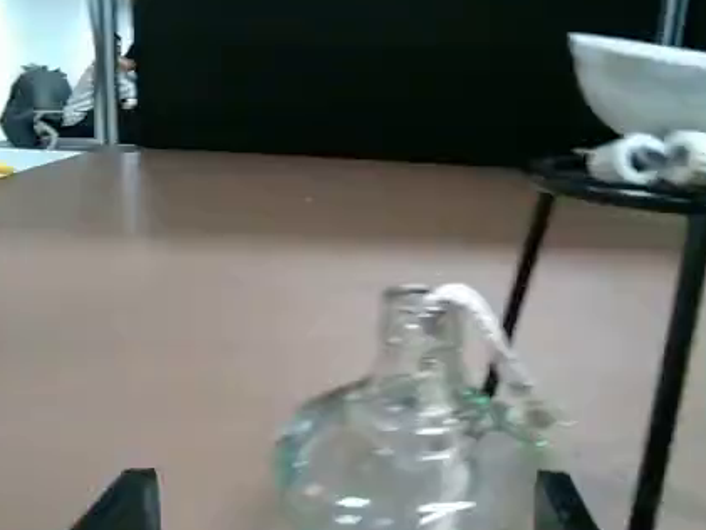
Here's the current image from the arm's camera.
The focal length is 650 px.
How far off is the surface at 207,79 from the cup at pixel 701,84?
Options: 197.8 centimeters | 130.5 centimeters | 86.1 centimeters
130.5 centimeters
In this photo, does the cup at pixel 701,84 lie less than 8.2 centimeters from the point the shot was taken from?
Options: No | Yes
No
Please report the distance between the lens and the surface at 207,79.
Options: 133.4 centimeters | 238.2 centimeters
133.4 centimeters
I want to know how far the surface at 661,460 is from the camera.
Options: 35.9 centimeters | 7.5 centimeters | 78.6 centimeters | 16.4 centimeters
16.4 centimeters
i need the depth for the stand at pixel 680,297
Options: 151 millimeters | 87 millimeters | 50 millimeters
151 millimeters
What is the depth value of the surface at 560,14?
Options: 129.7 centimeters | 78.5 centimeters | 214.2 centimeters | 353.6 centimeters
129.7 centimeters
